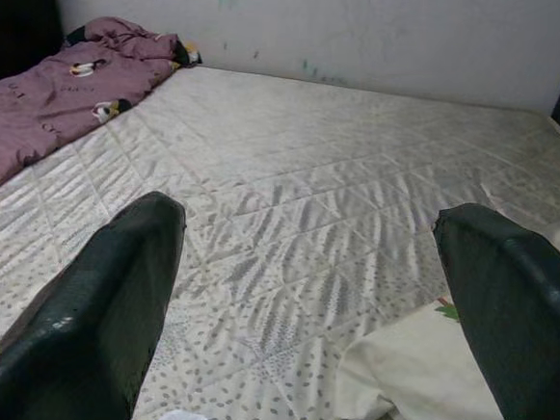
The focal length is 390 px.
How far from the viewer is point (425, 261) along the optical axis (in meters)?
0.657

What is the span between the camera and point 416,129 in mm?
1091

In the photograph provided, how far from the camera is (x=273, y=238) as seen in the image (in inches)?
26.63

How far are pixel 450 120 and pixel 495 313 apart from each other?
1209mm

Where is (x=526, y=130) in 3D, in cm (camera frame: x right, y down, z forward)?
(71.4, -23.0, 112.9)

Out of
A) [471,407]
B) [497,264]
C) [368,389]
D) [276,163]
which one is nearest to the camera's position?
[497,264]

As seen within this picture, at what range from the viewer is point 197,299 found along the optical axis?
0.561m

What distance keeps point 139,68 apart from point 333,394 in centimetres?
114.7

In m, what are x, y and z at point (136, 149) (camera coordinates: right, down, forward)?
(-0.330, -0.138, 0.895)

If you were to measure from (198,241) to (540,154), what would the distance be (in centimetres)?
90.2

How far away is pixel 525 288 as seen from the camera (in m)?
0.068

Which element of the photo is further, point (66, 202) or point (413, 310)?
point (66, 202)

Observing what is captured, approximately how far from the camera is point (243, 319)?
0.539 metres

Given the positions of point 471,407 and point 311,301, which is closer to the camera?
point 471,407

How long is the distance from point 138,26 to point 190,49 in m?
0.208

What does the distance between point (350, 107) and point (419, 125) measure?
21.1 cm

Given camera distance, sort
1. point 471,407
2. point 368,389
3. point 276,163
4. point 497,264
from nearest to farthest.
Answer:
point 497,264 → point 471,407 → point 368,389 → point 276,163

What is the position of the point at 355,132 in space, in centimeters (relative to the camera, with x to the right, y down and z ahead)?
(20.0, -20.7, 104.6)

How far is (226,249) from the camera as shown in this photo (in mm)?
646

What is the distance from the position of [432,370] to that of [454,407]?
3.7 cm

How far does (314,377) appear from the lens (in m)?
0.477

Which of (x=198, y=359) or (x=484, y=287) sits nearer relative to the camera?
(x=484, y=287)

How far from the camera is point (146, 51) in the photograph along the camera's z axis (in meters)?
1.321
